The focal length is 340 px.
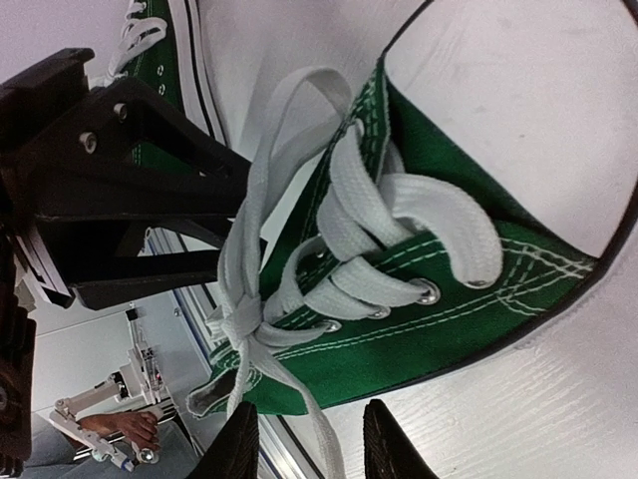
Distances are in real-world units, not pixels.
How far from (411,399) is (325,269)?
3.81 inches

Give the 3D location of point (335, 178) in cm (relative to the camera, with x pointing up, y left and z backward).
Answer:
(1.5, -0.6, -8.4)

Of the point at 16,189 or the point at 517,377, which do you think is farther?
the point at 517,377

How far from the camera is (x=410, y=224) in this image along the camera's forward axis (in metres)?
0.078

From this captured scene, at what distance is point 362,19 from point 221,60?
0.132 m

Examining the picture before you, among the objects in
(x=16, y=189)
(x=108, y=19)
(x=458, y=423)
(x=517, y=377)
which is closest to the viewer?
(x=16, y=189)

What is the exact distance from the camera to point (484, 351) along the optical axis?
85mm

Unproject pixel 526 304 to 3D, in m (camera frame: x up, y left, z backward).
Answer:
(-0.016, -0.051, -0.070)

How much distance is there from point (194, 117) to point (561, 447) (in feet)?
0.904

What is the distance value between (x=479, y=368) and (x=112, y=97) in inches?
6.83

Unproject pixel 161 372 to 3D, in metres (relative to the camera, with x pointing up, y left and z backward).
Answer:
(-0.315, 0.354, -0.717)

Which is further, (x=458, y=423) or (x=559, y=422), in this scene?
(x=458, y=423)

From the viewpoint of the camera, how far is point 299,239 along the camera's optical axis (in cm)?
12.0

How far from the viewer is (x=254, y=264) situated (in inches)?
4.12

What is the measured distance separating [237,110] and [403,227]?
0.565 feet

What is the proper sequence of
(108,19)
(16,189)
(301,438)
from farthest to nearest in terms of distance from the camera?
1. (108,19)
2. (301,438)
3. (16,189)

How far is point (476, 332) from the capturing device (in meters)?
0.083

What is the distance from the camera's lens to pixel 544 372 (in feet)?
0.312

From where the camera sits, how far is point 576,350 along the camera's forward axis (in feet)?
0.280

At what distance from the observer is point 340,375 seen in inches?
5.12

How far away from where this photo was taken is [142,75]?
0.716 feet

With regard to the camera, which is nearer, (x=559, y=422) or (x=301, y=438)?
(x=559, y=422)

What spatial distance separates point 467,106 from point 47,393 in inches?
87.23
